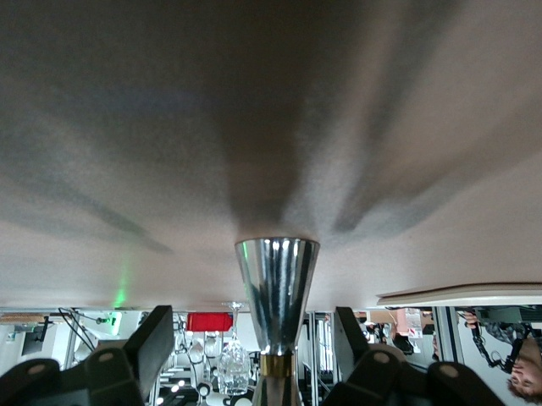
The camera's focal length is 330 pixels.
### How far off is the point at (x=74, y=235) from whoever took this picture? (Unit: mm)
I'd estimate 136 mm.

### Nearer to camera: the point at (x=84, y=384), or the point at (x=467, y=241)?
The point at (x=84, y=384) is nearer.

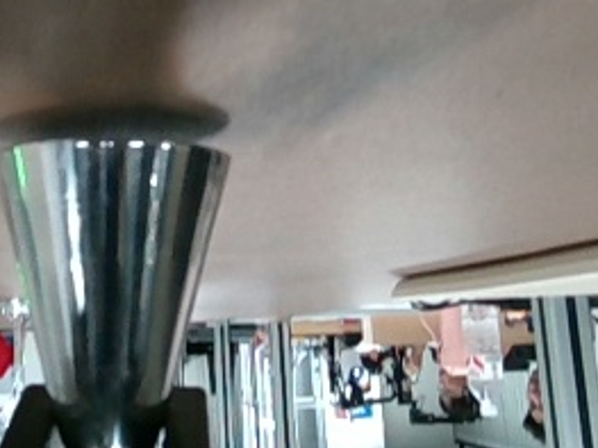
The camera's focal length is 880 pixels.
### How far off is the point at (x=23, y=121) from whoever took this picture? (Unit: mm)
I'd estimate 138 mm.

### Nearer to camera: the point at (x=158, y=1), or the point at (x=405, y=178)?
The point at (x=158, y=1) is nearer.

